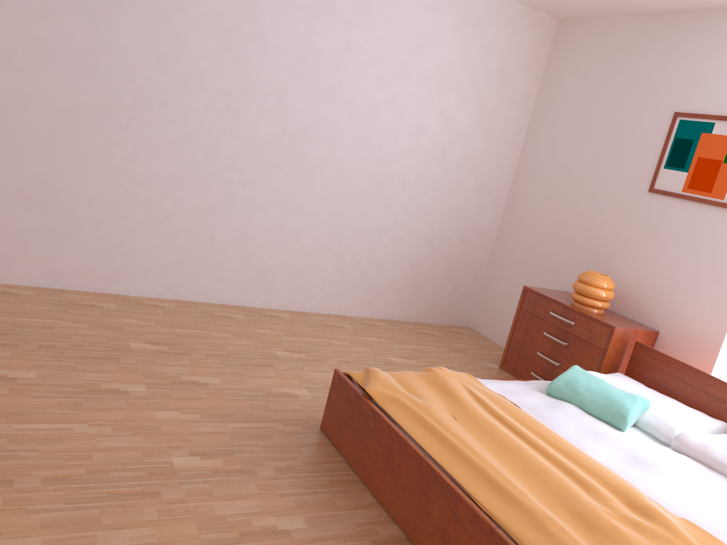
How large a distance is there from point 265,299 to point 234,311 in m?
0.30

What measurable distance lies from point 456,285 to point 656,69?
2158mm

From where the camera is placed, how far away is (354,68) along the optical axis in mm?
4310

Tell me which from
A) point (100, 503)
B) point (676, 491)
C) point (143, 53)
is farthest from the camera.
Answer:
point (143, 53)

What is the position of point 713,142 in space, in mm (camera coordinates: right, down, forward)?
(2081, -771, 3747)

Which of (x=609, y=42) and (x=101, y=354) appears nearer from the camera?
(x=101, y=354)

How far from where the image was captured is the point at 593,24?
15.3ft

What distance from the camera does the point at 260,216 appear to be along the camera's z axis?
4.30 metres

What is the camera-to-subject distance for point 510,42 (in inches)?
190

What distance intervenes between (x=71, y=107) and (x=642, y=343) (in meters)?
3.67

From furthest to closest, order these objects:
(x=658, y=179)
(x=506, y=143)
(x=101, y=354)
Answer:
(x=506, y=143), (x=658, y=179), (x=101, y=354)

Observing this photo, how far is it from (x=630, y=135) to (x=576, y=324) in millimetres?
1370

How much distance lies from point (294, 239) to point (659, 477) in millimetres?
2789

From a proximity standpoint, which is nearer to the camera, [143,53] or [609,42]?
[143,53]

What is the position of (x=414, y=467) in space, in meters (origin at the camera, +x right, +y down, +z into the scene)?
(0.18, 0.69, 2.23)

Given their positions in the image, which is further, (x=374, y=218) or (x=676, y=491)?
(x=374, y=218)

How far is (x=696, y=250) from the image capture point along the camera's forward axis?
12.4 feet

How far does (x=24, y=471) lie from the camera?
206 cm

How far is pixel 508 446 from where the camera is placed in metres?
2.37

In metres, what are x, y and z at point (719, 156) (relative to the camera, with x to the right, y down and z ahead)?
(2.09, -0.68, 3.70)

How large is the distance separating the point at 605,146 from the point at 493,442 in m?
2.82

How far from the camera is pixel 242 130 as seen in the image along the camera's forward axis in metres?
4.08

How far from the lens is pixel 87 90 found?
3614mm
